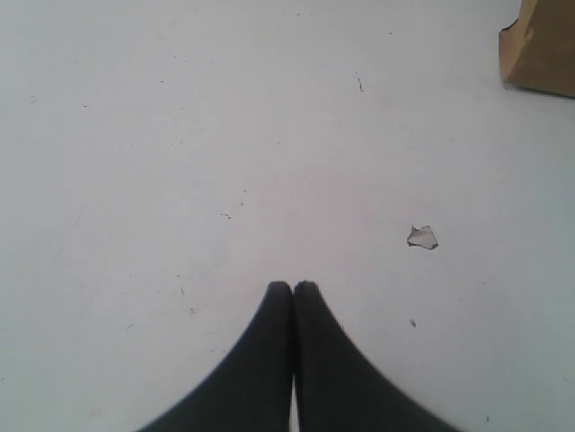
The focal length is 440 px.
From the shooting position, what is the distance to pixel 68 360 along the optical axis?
244mm

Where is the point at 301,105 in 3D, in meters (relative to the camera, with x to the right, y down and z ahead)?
(0.015, -0.090, 0.442)

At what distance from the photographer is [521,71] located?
436 millimetres

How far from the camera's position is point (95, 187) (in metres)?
0.350

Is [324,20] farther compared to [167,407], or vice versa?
[324,20]

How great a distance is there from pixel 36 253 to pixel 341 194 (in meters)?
0.220

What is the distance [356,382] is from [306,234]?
242 millimetres

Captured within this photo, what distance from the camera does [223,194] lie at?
34.4 cm

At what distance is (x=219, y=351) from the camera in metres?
0.249

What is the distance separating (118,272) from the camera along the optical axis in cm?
28.8

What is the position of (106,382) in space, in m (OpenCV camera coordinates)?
(-0.094, 0.098, 0.235)

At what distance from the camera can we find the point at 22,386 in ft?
0.766

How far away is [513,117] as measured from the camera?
42.7 centimetres

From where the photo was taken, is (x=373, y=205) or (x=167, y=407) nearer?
(x=167, y=407)

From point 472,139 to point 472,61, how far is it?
0.520 feet

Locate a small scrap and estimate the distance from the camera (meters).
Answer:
[422,236], 0.314 meters

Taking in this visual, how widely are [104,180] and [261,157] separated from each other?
0.420 feet

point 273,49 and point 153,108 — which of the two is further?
point 273,49
